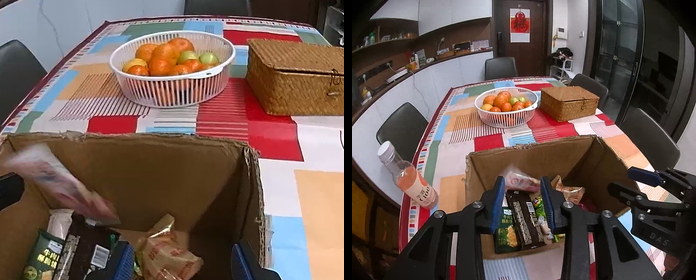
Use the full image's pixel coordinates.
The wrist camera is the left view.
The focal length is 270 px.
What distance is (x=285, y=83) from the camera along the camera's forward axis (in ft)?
1.355

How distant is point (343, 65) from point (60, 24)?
158.9 cm

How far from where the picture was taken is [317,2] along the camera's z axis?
179.8 centimetres

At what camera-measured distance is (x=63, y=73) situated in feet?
2.238

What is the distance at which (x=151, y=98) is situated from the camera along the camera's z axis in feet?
1.585

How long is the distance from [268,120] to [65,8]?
5.265 ft

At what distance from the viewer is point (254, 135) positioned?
1.361 feet

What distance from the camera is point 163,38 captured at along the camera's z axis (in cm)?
63.3

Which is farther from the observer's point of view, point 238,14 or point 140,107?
point 238,14

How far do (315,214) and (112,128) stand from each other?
1.156 feet

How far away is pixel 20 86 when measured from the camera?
0.812 metres

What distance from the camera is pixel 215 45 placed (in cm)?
58.9

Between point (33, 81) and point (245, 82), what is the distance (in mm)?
726

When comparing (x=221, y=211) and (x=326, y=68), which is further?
(x=326, y=68)

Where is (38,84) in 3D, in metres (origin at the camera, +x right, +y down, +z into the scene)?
(-0.369, -0.164, 0.667)

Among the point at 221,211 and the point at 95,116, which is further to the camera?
the point at 95,116

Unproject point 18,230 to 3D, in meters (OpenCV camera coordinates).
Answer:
(-0.166, 0.091, 0.238)
